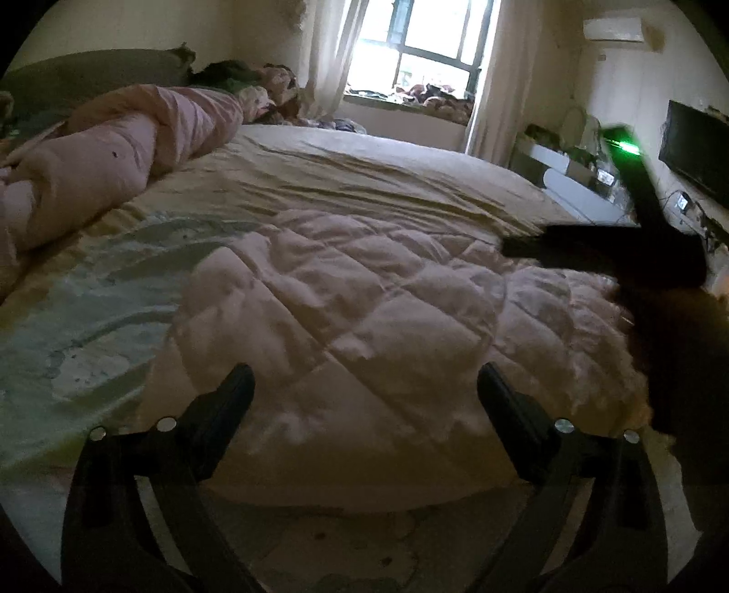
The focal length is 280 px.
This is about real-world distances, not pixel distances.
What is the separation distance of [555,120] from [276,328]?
10.519 ft

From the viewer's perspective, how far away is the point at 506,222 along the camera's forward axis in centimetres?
60.3

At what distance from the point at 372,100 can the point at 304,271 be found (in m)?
2.577

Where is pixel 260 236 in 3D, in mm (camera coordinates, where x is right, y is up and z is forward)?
(-92, 49, 237)

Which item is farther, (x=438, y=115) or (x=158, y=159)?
(x=438, y=115)

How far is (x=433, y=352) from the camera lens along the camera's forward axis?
15.2 cm

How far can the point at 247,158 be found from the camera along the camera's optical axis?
0.725m

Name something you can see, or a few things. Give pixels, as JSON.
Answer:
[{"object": "pale green patterned sheet", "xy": [91, 310]}]

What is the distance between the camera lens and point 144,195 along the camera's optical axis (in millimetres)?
478

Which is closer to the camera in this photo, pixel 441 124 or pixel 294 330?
pixel 294 330

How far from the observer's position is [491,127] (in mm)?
2060

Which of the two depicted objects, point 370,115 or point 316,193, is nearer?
point 316,193

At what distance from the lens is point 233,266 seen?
187mm

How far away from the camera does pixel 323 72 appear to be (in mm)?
1778

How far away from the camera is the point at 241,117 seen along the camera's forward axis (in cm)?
83.1

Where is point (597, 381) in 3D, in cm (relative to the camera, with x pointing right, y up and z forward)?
(18.8, -7.2, 15.8)

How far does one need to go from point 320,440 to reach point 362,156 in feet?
3.100

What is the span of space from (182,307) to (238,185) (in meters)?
0.488
